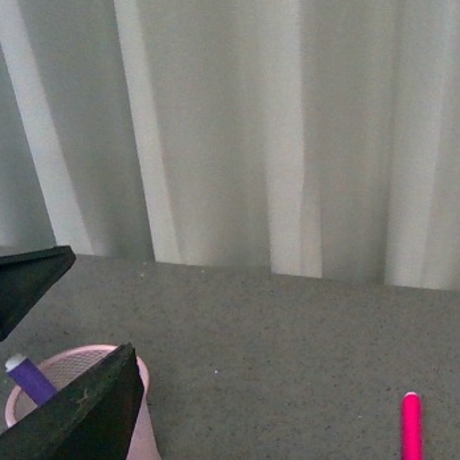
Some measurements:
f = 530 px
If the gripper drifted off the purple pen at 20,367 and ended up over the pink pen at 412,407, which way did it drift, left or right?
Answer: Right
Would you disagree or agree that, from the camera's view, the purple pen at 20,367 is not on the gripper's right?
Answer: Agree
